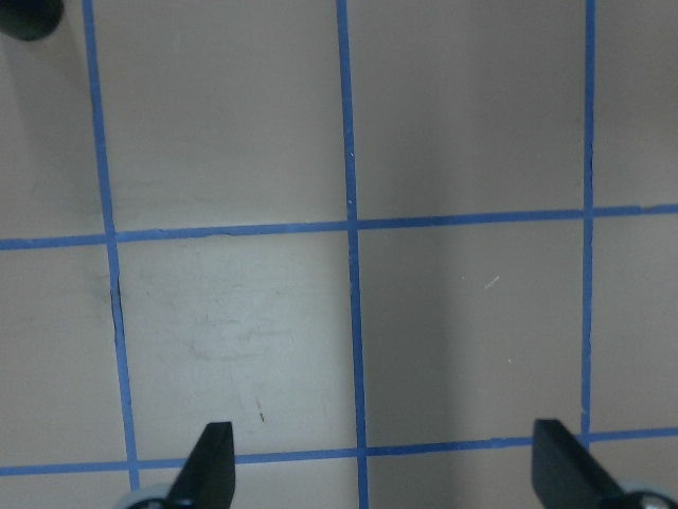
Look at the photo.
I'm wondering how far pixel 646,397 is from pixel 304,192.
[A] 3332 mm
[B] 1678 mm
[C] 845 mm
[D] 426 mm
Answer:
D
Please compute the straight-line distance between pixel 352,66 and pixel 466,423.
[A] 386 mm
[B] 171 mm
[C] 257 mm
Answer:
A
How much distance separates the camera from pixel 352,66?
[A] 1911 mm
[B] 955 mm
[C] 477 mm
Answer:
C
